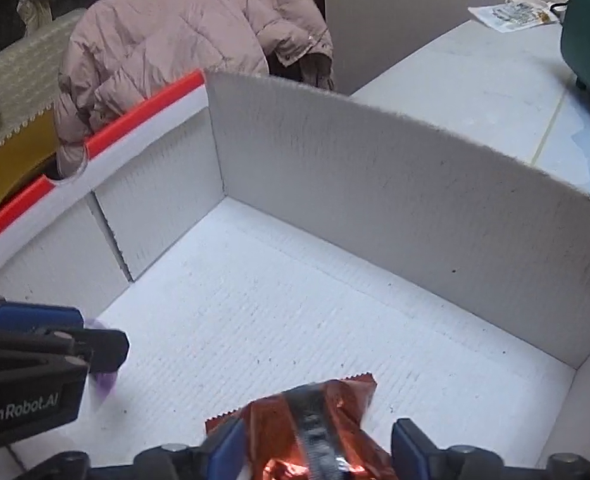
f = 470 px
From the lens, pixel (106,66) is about 81.5 centimeters away.
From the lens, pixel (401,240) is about 26.8 centimeters away.
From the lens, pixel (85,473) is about 7.6 centimeters away.
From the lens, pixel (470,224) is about 23.0 centimeters away.
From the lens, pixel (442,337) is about 25.4 centimeters away.
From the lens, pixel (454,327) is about 25.8 centimeters away.
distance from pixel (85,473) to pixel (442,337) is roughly 21.9 centimeters
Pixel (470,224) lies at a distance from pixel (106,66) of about 81.0 centimeters.
